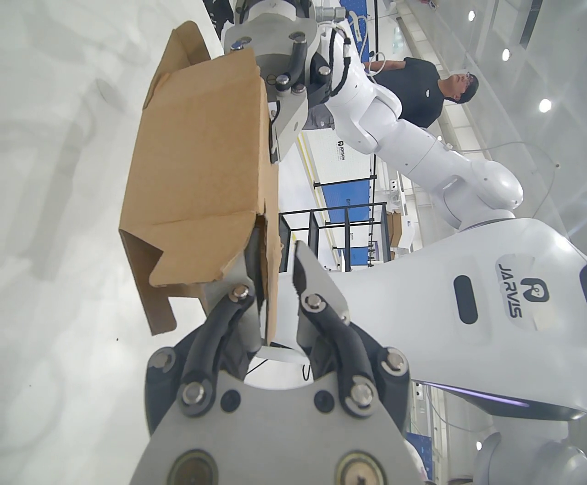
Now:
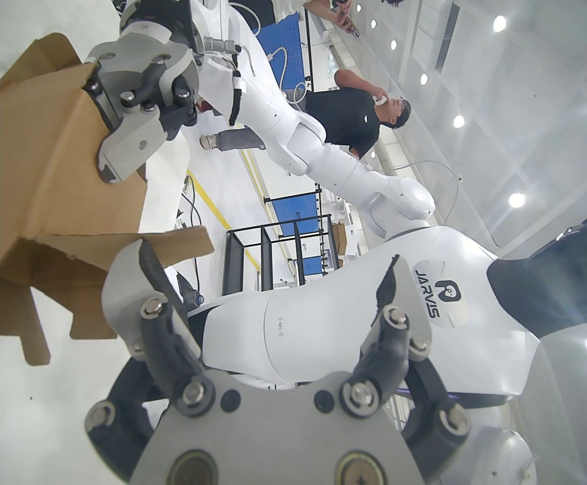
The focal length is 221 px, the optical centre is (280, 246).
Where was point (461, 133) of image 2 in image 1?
[547, 119]
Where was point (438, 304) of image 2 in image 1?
[521, 303]
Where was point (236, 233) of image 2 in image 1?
[285, 216]
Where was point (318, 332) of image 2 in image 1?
[374, 319]
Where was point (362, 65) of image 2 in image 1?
[434, 39]
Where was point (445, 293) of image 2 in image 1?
[531, 292]
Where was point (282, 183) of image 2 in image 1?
[333, 168]
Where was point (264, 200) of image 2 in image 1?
[314, 184]
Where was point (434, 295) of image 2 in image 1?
[518, 293]
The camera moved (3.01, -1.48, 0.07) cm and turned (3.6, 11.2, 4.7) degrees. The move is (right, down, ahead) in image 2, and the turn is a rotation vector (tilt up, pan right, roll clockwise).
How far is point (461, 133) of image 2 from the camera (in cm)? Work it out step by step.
Same point in image 1: (547, 119)
Lens distortion: too large to triangulate
Depth by eye: about 326.7 cm
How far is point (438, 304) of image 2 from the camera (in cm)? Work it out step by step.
Same point in image 1: (521, 303)
Lens distortion: too large to triangulate
Depth by eye: about 29.8 cm
